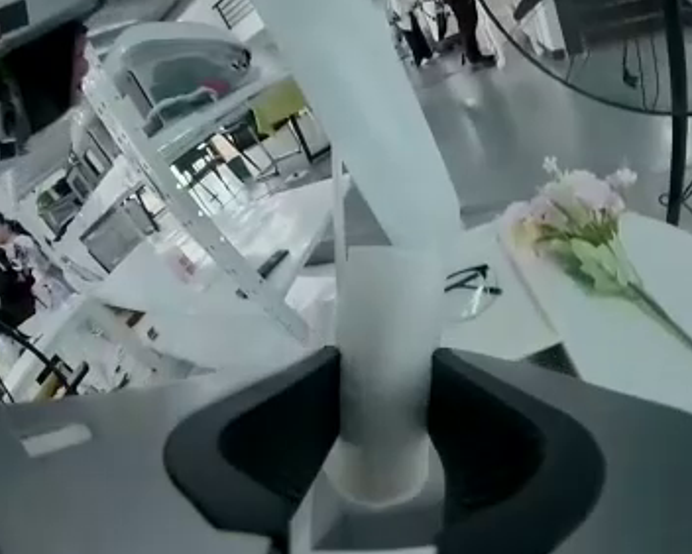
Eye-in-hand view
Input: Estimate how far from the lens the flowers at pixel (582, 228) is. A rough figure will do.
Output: 10 in.
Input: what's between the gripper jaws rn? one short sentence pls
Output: A pale, whitish tube-like object is between the two black jaws.
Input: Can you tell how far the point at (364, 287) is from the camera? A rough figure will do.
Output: 4 in.
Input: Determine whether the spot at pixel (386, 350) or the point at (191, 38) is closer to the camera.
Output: The spot at pixel (386, 350).
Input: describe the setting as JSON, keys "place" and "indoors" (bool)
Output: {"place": "busy lab or workshop-like room with tables", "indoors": true}
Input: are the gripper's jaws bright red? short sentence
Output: No, the jaws are black.
